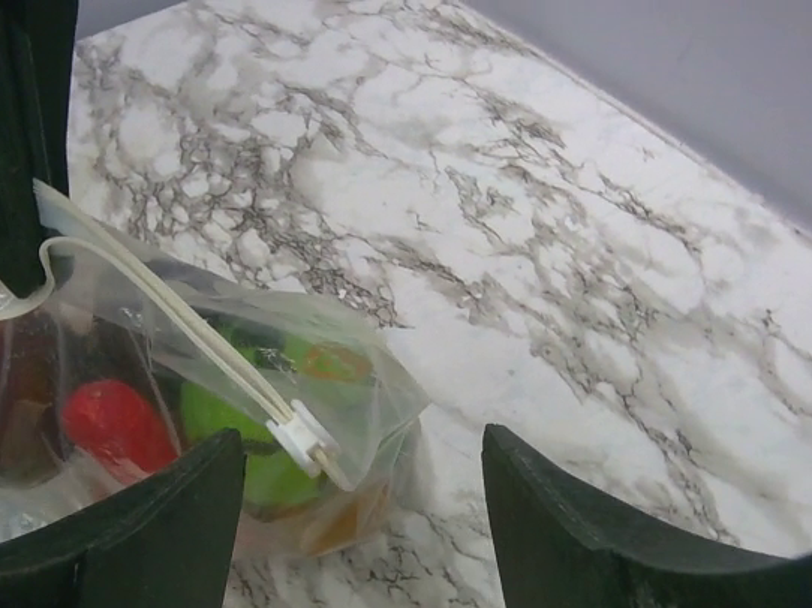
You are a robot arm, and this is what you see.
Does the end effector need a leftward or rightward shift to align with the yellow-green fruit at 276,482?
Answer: left
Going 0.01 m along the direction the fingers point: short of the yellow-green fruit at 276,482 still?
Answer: yes
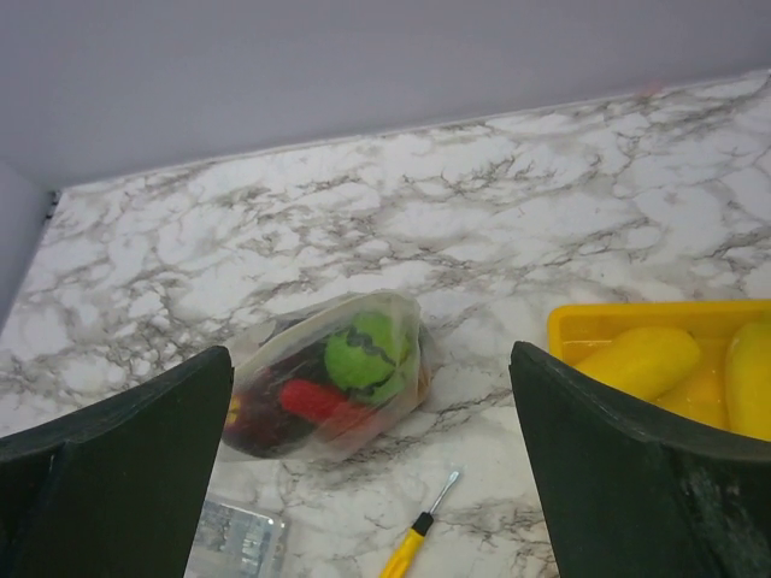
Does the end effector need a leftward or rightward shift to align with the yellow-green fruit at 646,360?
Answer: right
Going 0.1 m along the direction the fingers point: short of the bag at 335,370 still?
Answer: yes
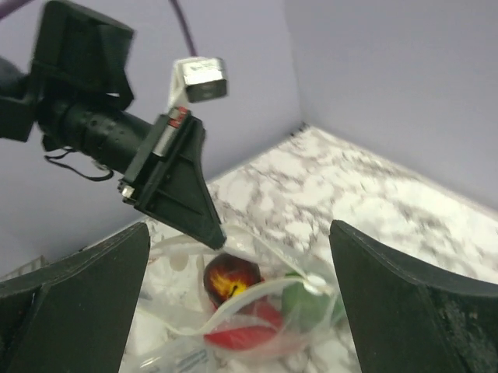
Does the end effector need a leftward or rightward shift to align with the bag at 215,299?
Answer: left
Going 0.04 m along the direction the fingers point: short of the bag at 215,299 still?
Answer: yes
